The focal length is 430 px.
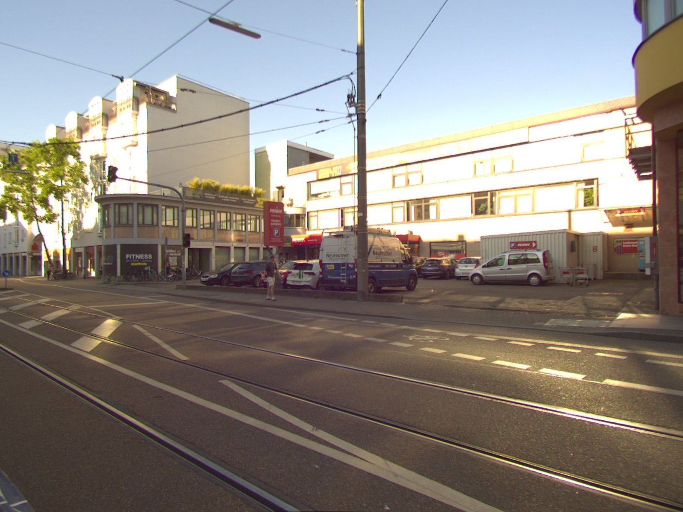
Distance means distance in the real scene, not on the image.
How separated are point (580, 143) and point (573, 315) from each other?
78.9 ft

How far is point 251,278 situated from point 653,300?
1512 centimetres

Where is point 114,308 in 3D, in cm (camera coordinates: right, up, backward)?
(-545, -123, -998)

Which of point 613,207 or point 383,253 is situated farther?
point 613,207

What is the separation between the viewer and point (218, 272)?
21.6m

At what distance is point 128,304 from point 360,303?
615 cm

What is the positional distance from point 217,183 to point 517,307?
1281 inches

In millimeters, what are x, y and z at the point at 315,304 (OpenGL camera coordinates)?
(-677, -1208, -10906)

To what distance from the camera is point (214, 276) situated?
71.7 feet

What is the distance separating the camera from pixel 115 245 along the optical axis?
31650 millimetres

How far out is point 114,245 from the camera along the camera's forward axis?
104ft

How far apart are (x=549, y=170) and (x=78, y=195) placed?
47.1 metres

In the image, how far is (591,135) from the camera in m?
28.5

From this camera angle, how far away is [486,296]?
12173 millimetres

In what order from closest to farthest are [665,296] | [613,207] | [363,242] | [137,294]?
1. [665,296]
2. [137,294]
3. [363,242]
4. [613,207]

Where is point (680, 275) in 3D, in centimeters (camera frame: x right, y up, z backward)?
(854, -47, -1117)

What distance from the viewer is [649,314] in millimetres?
8799

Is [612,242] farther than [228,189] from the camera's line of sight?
No

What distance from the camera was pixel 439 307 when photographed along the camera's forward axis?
403 inches

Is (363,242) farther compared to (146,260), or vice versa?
(146,260)

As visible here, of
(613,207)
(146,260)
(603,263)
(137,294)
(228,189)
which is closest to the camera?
(137,294)

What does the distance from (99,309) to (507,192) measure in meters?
28.8

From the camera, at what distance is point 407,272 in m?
20.0
